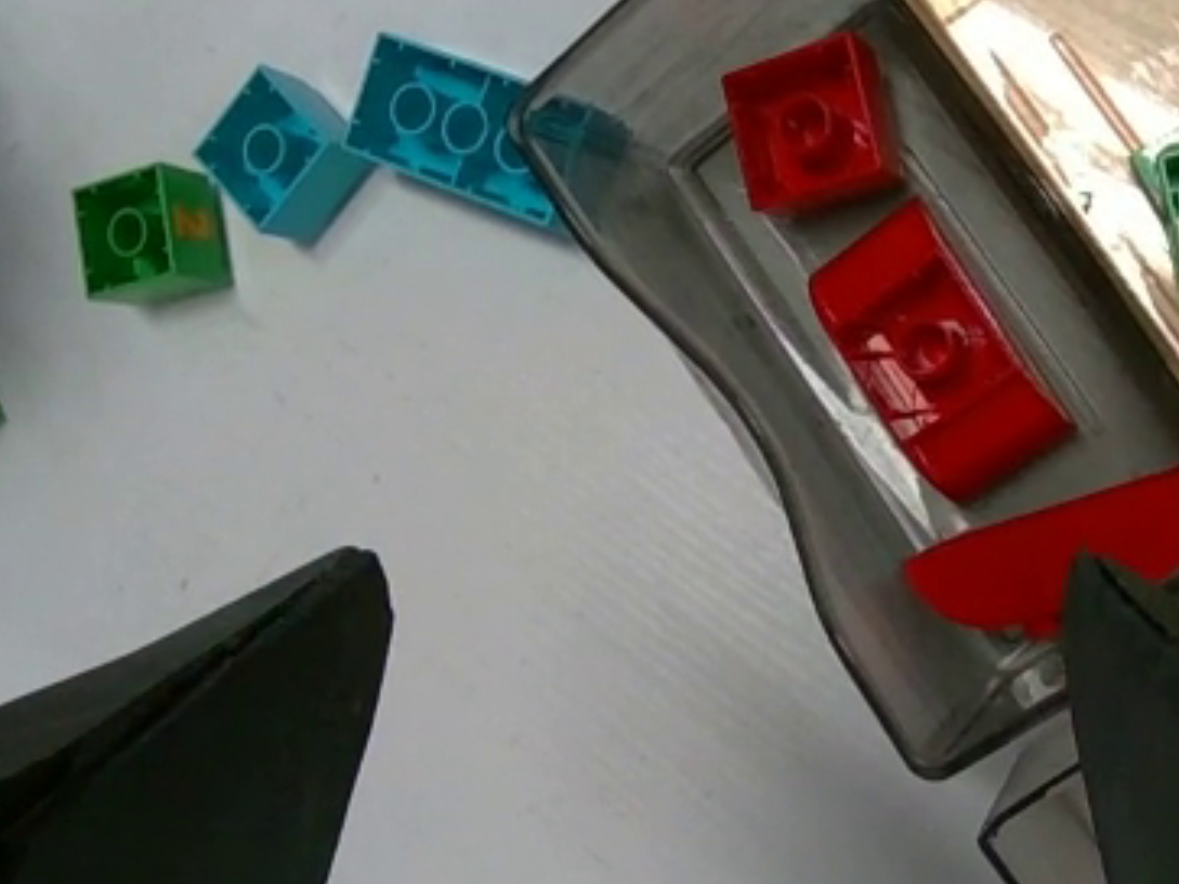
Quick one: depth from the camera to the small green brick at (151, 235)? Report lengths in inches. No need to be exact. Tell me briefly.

It's about 14 in away.

